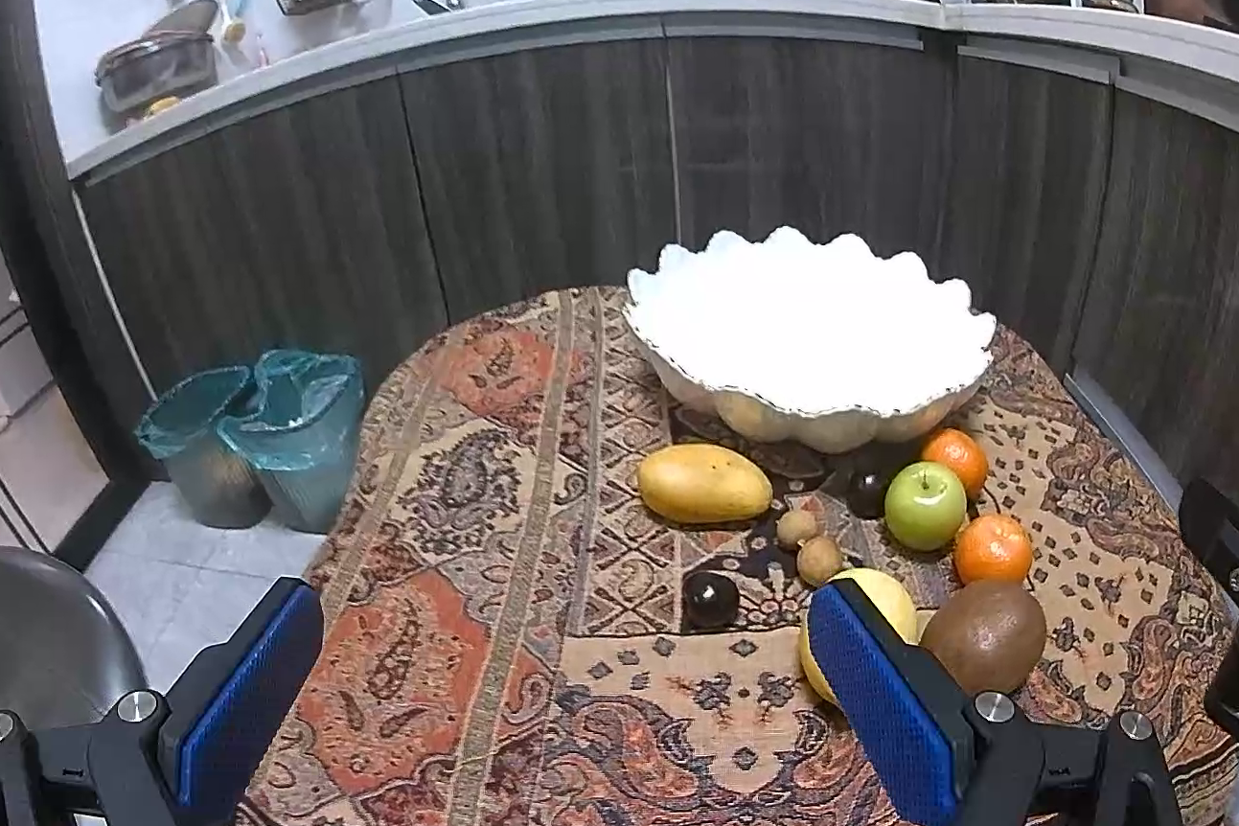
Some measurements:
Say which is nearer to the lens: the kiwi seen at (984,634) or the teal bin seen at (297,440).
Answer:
the kiwi
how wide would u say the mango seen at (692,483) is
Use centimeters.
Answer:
4.5 centimeters
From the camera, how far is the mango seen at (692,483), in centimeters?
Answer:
31.6 centimeters
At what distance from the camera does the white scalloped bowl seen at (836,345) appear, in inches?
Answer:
18.0 inches
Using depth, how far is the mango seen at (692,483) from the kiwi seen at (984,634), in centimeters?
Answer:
17.5 centimeters
